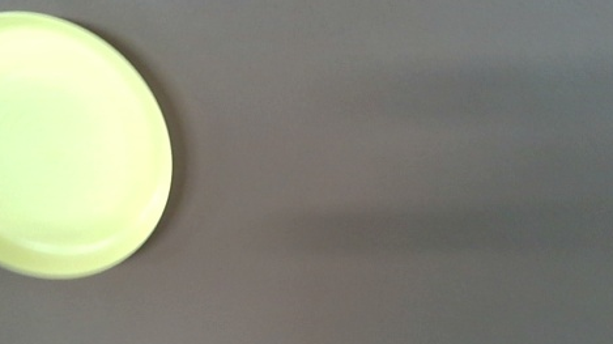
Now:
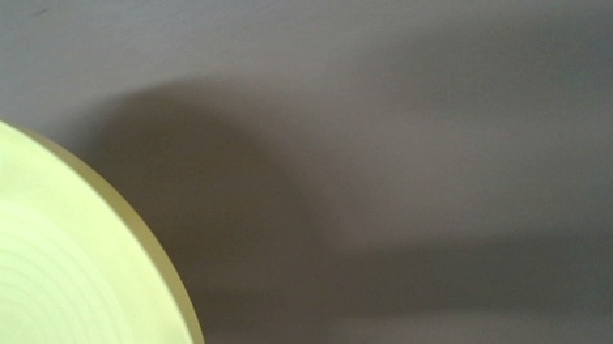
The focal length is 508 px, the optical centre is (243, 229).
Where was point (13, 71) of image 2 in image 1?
out of view
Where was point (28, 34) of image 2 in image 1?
out of view
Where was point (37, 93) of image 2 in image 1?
out of view
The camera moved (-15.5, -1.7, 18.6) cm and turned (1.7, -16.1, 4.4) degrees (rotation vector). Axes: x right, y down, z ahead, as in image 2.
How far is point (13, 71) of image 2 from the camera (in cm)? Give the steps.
Same point in image 1: out of view, so can't triangulate
Depth: about 24.9 cm
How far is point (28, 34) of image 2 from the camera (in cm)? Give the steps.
Same point in image 1: out of view, so can't triangulate
Depth: about 23.9 cm
